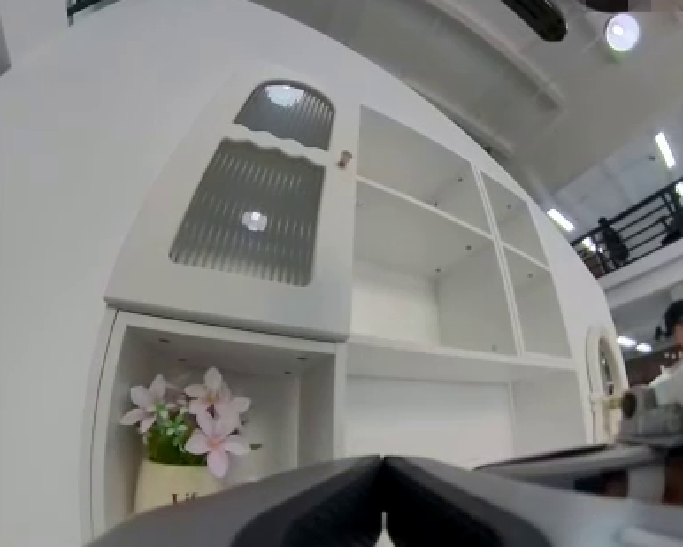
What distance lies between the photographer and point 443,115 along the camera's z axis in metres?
1.566

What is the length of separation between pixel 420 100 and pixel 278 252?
168.7 cm

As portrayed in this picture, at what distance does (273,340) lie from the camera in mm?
313

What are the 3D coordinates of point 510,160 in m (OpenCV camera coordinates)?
(3.503, -2.570, 4.984)

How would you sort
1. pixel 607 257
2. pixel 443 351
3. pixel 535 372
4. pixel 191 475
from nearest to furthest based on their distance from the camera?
pixel 191 475 → pixel 443 351 → pixel 535 372 → pixel 607 257

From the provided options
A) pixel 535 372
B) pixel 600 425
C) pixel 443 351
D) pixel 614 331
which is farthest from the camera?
pixel 614 331

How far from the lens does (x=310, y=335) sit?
0.326 m

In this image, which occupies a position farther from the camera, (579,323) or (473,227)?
(579,323)

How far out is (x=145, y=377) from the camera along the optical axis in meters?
0.312

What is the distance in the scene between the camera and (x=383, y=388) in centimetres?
57.7

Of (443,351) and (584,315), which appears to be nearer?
(443,351)

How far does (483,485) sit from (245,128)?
54.6 centimetres

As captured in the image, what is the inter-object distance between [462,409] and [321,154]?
2.329ft

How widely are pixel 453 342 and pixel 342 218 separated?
1.509 ft

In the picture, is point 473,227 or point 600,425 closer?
point 473,227

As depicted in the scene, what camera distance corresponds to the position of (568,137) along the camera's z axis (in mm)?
3839

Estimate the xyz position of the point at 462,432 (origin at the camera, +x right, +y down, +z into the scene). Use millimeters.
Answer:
(325, 425, 588)

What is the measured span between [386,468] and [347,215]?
0.386 meters

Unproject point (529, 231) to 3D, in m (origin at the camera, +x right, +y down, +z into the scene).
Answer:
(0.644, -0.171, 0.802)

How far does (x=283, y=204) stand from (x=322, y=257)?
0.104 m

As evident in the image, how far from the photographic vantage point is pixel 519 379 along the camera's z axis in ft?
2.115

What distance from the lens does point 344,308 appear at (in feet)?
1.149

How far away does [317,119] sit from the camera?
53.9 cm
